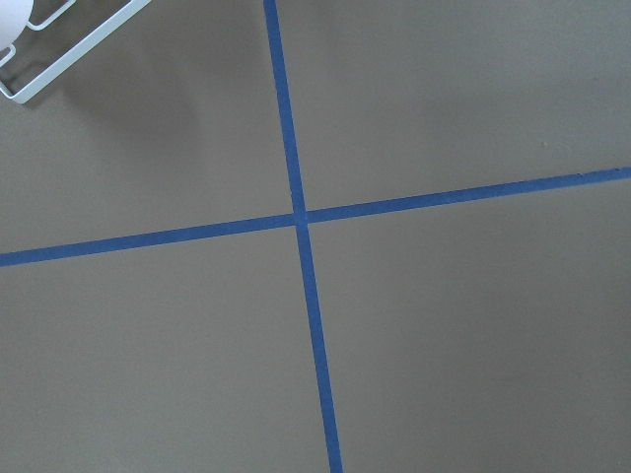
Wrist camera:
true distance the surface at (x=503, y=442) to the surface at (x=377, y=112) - 28.4cm
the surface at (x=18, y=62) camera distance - 35.3cm
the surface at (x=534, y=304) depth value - 37.0cm
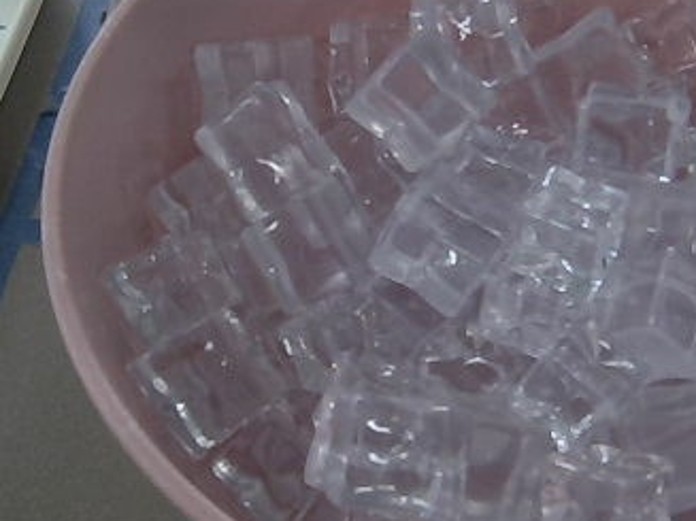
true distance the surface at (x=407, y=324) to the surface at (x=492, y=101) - 6.1cm
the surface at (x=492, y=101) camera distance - 23.7cm
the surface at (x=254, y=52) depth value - 23.3cm
